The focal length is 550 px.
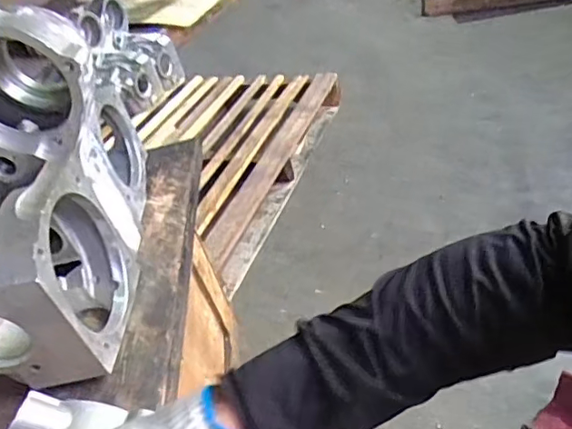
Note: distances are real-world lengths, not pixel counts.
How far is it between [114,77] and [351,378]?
221.6 cm

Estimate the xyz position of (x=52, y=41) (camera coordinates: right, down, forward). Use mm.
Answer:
(-236, -175, 631)

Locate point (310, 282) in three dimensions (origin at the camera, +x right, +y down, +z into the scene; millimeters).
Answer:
(69, 181, 1460)

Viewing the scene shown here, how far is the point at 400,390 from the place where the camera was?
298mm

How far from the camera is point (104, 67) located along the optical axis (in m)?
2.329

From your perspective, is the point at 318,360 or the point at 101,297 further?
the point at 101,297

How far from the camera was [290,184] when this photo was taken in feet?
6.012

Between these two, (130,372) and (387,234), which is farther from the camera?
(387,234)

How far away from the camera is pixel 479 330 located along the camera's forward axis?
293 millimetres

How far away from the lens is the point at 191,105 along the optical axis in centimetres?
234.9

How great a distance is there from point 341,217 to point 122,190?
0.925 metres

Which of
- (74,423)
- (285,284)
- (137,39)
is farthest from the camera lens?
(137,39)

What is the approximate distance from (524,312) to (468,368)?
54 mm

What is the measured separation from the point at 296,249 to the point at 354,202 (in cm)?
26.5

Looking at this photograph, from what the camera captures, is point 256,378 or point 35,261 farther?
point 35,261

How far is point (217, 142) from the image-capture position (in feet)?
6.429

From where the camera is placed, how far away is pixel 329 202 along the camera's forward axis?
5.718 ft

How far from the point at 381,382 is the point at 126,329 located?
0.479 m

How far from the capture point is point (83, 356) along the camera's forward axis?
0.595 m

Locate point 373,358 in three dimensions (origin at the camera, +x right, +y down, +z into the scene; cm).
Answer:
(4.7, 7.7, 28.6)

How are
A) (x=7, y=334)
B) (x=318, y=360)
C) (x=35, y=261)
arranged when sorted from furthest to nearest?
(x=7, y=334) > (x=35, y=261) > (x=318, y=360)

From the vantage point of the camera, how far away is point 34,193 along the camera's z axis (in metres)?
0.611

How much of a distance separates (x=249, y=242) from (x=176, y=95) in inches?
42.90
